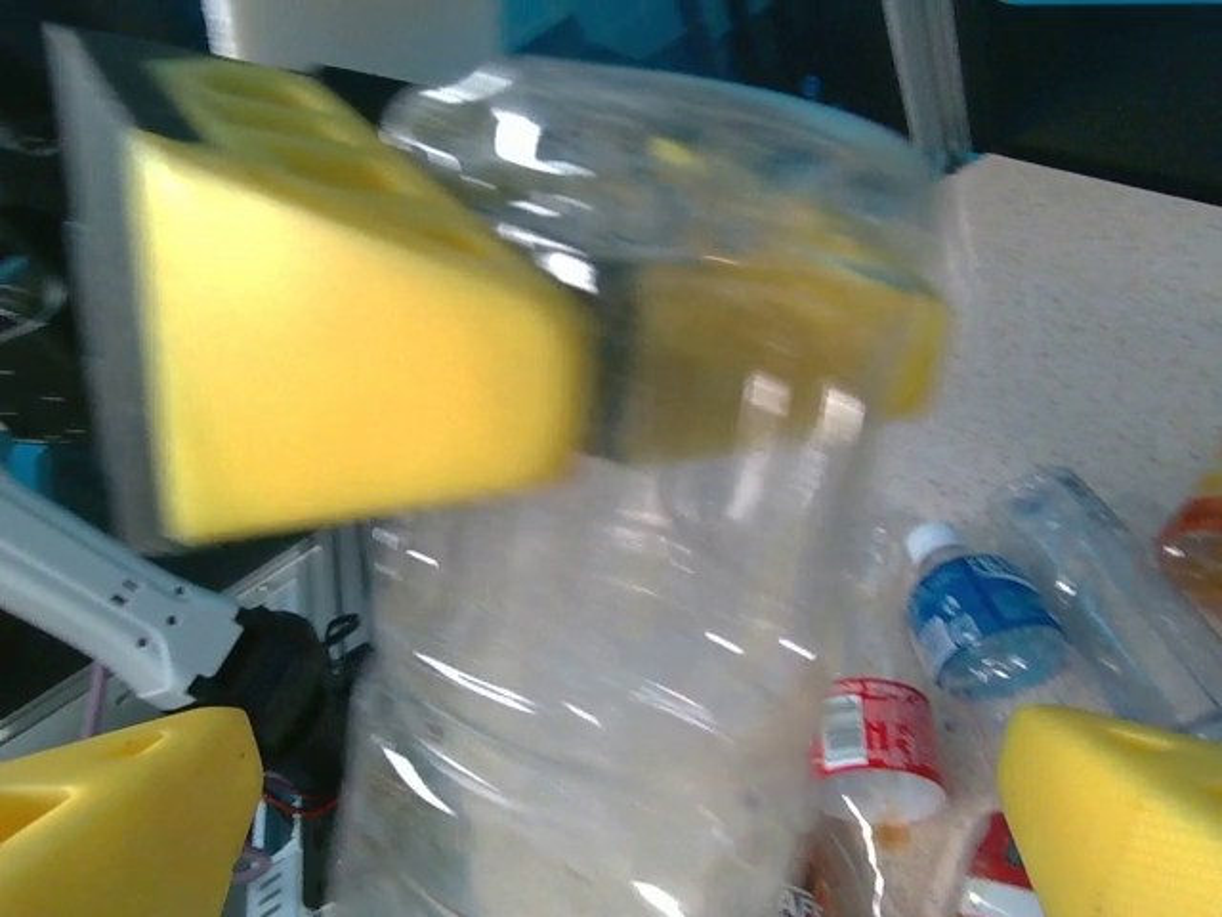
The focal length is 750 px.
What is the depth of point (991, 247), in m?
0.64
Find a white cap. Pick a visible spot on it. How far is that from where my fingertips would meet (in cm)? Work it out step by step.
Where the fingertips would meet: pixel (624, 743), depth: about 9.3 cm
White cap: pixel (930, 535), depth: about 41.6 cm
Ahead = object depth - fingertip depth = 41.6 - 9.3 = 32.3 cm
Right of the fingertips: about 17.5 cm
Down from the fingertips: about 0.4 cm
Total distance = sqrt(ahead^2 + right^2 + down^2) = sqrt(32.3^2 + 17.5^2 + 0.4^2) = 36.7 cm
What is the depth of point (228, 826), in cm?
8.7
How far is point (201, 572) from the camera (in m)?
0.77
